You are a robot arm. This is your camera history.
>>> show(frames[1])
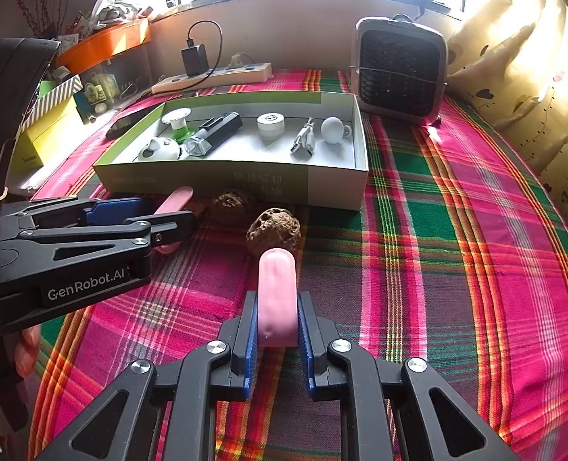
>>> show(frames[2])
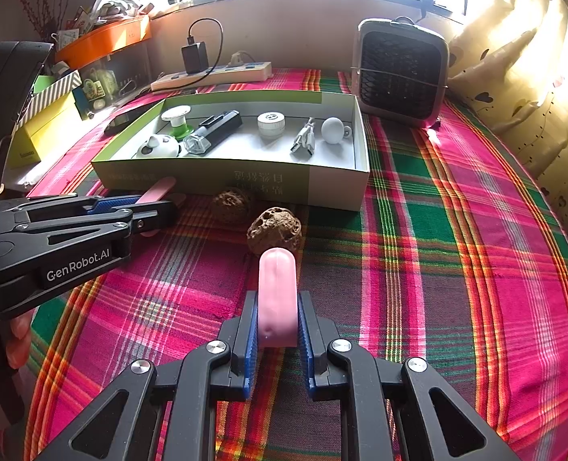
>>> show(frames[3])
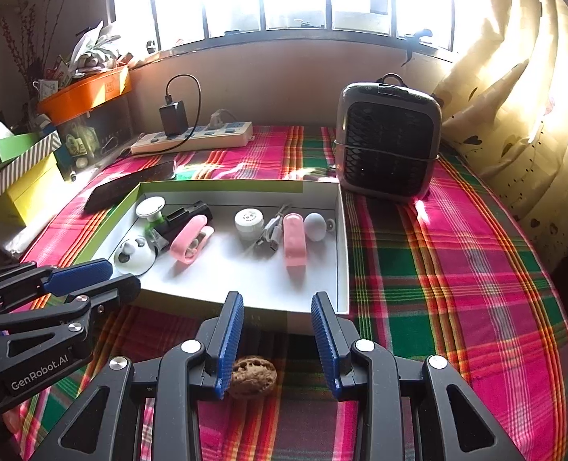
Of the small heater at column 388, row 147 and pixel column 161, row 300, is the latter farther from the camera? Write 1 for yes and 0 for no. 0
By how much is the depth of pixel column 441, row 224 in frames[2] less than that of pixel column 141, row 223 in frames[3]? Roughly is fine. 4 inches
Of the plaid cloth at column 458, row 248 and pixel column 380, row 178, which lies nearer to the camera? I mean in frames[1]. the plaid cloth at column 458, row 248
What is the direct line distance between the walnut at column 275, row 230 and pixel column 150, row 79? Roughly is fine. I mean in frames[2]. 28 inches
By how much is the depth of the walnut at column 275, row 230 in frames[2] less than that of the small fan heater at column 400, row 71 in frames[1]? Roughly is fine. 3 inches
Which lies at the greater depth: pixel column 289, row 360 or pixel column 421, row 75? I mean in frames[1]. pixel column 421, row 75
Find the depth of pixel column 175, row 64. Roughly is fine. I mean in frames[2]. 21 inches
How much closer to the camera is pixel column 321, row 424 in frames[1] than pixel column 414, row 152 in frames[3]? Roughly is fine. 5 inches
